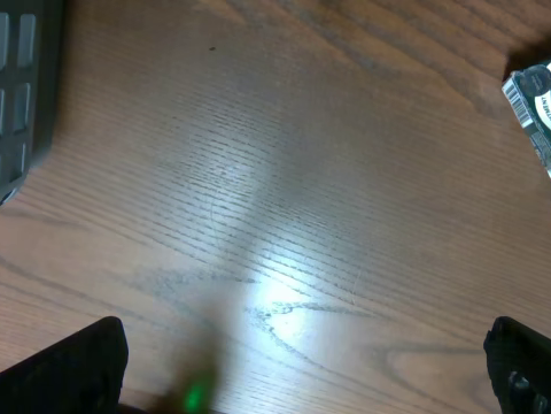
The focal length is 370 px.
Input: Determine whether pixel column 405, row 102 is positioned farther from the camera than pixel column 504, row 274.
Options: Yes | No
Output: No
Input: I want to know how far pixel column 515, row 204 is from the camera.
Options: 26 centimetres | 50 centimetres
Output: 26 centimetres
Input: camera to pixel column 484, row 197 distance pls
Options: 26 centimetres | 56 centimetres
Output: 26 centimetres
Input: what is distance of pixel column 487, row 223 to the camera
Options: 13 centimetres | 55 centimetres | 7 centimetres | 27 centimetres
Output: 27 centimetres
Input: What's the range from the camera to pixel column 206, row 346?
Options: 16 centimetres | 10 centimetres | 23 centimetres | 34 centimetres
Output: 34 centimetres
